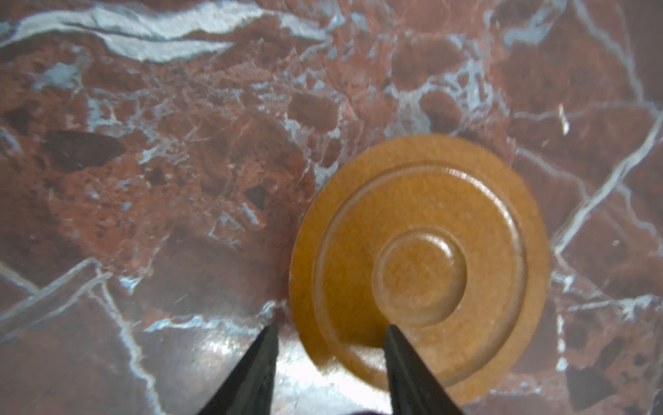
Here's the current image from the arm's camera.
How do I get my jaws over to the amber coaster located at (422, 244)? Need all three directions. Report lengths in millimeters. Answer in JSON. Positive means right and down and forward. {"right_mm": 39, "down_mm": -31, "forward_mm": 18}
